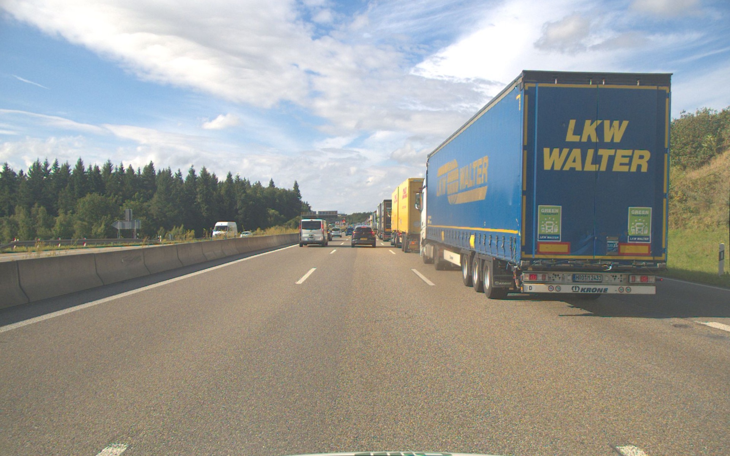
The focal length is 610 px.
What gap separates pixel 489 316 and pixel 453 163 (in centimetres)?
837

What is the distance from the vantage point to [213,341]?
27.3 feet

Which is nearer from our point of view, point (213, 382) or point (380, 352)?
point (213, 382)

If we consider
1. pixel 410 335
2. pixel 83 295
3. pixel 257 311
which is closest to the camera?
pixel 410 335

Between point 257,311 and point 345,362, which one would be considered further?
point 257,311

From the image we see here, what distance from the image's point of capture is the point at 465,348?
25.2 ft

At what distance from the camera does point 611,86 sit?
33.8 ft

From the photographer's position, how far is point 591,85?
10392 millimetres

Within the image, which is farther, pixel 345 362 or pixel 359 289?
pixel 359 289

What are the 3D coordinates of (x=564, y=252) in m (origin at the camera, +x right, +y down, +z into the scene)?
(3.25, 0.45, 10.34)

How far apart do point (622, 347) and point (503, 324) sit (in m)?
2.28

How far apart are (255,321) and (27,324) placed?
145 inches

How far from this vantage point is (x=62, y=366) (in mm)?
6840

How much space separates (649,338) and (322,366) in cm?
477

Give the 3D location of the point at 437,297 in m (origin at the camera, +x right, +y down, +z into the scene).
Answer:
(1.44, 1.51, 13.26)

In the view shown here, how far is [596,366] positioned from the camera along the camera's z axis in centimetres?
680

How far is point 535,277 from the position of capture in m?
10.5

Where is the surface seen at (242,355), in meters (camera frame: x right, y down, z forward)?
(-1.54, 1.49, 7.31)

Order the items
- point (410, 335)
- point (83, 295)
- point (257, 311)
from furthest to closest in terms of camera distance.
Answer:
point (83, 295), point (257, 311), point (410, 335)

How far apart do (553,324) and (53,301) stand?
995 centimetres

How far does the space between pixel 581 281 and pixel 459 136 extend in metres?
7.40

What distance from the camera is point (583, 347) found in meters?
7.90

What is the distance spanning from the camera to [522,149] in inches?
415
